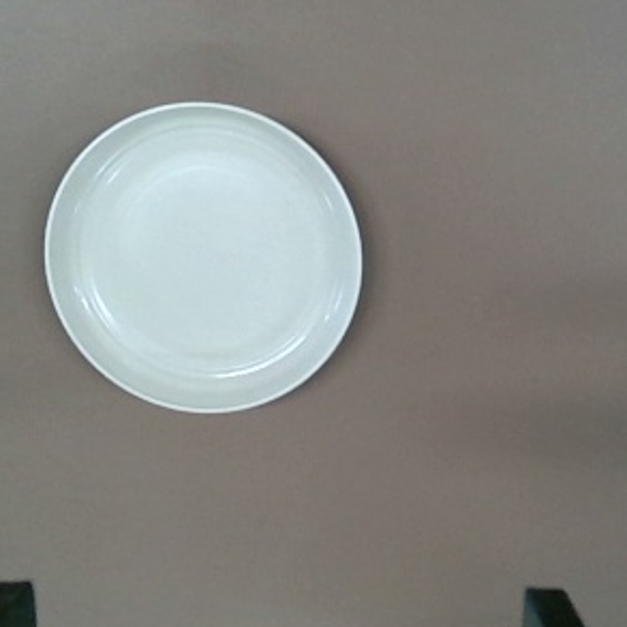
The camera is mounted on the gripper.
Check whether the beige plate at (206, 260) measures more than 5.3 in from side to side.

yes

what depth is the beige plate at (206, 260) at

54.1 cm

